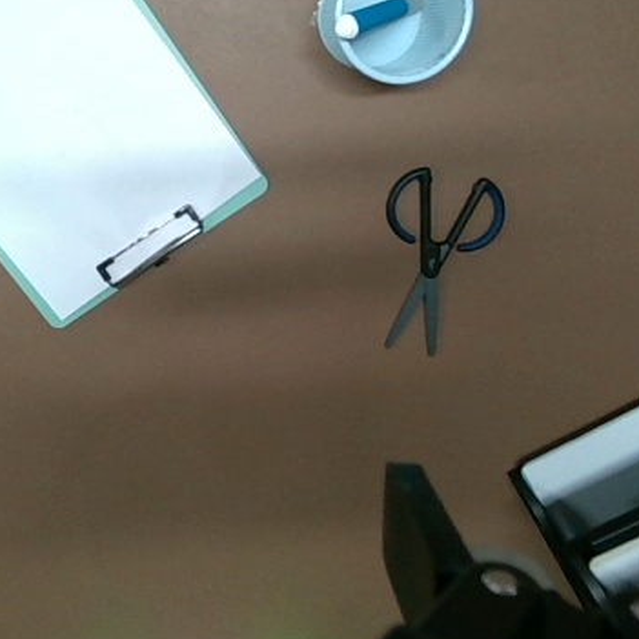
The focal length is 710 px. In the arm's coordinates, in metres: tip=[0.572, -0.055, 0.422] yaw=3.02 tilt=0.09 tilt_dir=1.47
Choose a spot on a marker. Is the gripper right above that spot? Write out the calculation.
Marker: pixel (385, 11)
Spot straight below the gripper: (210, 191)
Gap right in the picture ≈ 0.122 m
Gap up in the picture ≈ 0.135 m
Picture right, in the arm's axes = (cos(yaw), sin(yaw)) = (cos(3.02), sin(3.02)) = (-0.993, 0.121)
Picture up, in the arm's axes = (-sin(yaw), cos(yaw)) = (-0.121, -0.993)
Move = gap right * picture right + gap up * picture up = 0.122 * (-0.993, 0.121) + 0.135 * (-0.121, -0.993) = (-0.137, -0.119) m
New position = tip + move = (0.572, -0.055) + (-0.137, -0.119) = (0.435, -0.174) m
Distance to move = sqrt((-0.137)^2 + (-0.119)^2) = 0.181 m
Lined up (within 0.02 m)? 0.181 >= 0.02, so no
